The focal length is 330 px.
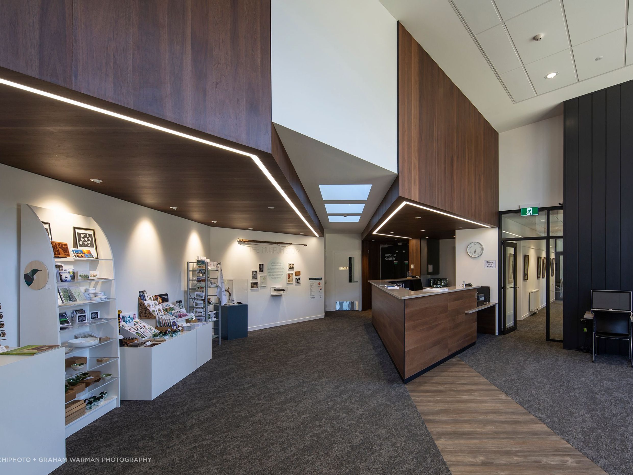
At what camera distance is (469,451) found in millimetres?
2959

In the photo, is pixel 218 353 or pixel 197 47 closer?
pixel 197 47

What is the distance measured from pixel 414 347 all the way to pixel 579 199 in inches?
189

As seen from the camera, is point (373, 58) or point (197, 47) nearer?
point (197, 47)

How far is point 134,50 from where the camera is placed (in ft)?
7.33

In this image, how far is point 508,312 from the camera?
824cm

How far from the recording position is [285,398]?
4271 millimetres

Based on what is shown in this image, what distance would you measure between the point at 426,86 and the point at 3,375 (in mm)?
5929

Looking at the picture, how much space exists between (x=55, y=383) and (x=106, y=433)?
918 millimetres

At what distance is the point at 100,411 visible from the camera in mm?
3986

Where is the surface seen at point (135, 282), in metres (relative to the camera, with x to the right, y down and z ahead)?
(-2.91, 0.74, 5.57)

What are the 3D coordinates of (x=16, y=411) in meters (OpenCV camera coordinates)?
(-2.25, 1.31, 2.64)

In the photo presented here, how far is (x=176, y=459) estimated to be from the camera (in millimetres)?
3014

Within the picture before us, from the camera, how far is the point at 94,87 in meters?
2.06

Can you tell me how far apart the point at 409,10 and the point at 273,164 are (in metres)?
3.07

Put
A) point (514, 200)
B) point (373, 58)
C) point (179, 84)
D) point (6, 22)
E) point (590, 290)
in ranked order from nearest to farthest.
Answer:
point (6, 22)
point (179, 84)
point (373, 58)
point (590, 290)
point (514, 200)

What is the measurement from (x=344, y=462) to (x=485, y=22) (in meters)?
5.67

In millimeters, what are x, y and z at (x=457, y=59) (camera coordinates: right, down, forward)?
(2377, -2982, 5456)

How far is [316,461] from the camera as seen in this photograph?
9.42 feet

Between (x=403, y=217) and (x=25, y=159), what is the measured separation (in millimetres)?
5533

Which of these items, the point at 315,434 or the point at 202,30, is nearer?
the point at 202,30

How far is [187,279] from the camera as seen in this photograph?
739cm

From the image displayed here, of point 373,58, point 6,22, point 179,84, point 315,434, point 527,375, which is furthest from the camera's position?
point 527,375
